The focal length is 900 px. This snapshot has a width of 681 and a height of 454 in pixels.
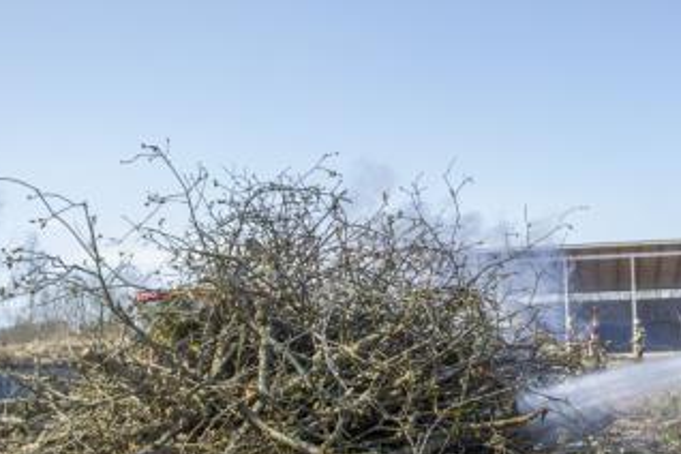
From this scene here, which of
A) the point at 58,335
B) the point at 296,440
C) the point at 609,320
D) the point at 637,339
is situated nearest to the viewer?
the point at 296,440

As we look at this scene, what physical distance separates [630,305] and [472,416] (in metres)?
21.2

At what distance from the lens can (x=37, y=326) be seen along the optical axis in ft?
41.7

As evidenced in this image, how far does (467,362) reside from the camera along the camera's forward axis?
5.97 metres

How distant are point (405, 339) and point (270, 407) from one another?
1.06 m

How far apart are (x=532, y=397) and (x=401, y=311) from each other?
5.41ft

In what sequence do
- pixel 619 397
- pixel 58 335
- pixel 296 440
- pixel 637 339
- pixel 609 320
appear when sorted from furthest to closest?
pixel 609 320 > pixel 637 339 > pixel 619 397 > pixel 58 335 > pixel 296 440

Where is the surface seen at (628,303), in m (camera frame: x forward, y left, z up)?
(25.92, -8.51, -2.24)

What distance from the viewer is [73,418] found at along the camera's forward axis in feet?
20.4

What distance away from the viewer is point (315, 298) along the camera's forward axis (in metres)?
6.24

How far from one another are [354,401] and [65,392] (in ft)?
8.40

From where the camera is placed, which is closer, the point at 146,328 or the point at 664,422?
the point at 146,328

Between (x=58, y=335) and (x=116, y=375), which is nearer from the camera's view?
(x=116, y=375)

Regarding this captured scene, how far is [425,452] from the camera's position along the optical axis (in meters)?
5.50

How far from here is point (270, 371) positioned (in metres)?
5.90

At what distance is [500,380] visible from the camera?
621 centimetres

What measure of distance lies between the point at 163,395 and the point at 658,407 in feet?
28.0

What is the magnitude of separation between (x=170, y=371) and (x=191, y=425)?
1.25 feet

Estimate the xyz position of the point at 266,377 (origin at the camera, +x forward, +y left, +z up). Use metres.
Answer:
(5.83, 0.47, -0.98)

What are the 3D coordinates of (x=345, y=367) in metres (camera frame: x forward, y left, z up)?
(5.87, -0.04, -0.92)

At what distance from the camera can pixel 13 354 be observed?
7107mm

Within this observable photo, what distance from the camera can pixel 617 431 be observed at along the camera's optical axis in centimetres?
671

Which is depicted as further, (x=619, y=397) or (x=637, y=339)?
(x=637, y=339)
